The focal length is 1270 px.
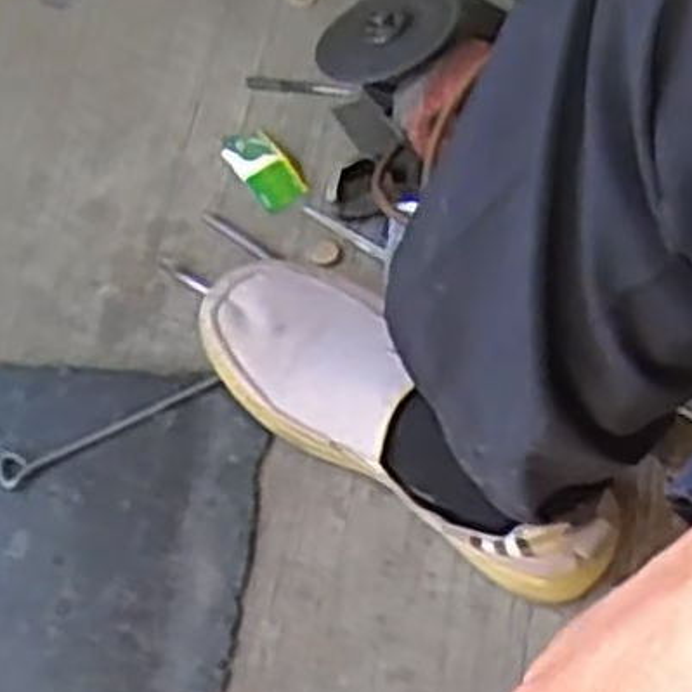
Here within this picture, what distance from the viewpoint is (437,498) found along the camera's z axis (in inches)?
25.56

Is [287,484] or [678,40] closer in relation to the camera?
[678,40]

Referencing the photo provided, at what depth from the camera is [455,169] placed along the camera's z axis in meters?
0.55

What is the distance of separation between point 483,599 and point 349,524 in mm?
84

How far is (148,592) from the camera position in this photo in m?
0.70

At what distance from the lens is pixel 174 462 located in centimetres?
72.2

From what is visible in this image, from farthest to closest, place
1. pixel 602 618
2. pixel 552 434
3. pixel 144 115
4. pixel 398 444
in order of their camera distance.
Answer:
pixel 144 115 > pixel 398 444 > pixel 552 434 > pixel 602 618

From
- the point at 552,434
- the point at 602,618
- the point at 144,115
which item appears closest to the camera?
the point at 602,618

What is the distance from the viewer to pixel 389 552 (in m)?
0.71

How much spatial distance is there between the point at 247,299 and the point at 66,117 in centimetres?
21.3

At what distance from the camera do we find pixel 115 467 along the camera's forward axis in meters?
0.72

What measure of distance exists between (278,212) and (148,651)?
0.27 m

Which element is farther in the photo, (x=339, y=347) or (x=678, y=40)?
(x=339, y=347)

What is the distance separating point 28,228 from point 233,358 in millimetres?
186

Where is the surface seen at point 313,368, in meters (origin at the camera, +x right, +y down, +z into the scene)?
(-0.018, 0.012, 0.672)

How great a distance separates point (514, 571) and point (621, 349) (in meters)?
0.23

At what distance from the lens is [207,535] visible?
2.330ft

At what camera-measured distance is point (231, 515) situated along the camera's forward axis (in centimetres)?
71.5

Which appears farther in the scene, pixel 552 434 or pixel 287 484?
pixel 287 484

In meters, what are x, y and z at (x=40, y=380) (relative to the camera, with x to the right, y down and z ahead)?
(-0.181, 0.021, 0.746)

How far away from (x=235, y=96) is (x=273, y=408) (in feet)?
0.77

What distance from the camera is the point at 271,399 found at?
68.3cm

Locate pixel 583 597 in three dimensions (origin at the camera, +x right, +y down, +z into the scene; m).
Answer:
(0.125, 0.133, 0.678)
